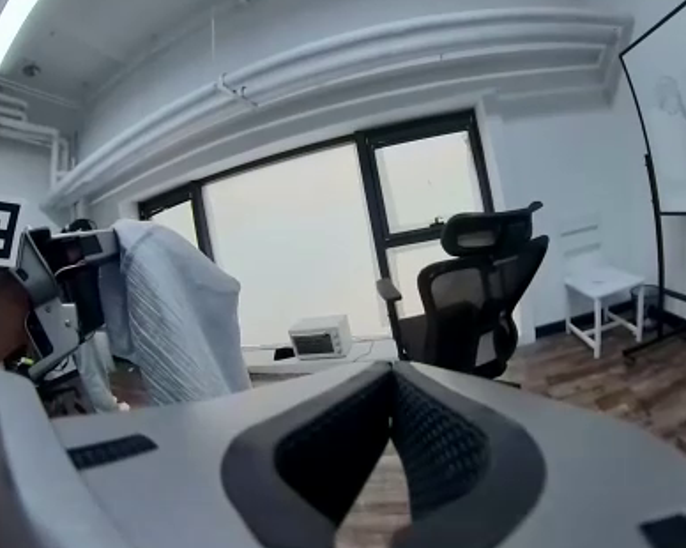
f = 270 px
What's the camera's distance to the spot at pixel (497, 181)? roughly 150 cm
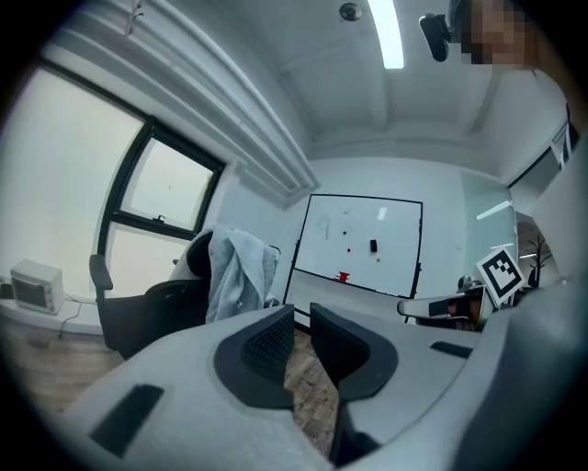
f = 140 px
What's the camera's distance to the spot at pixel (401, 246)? roughly 108 cm
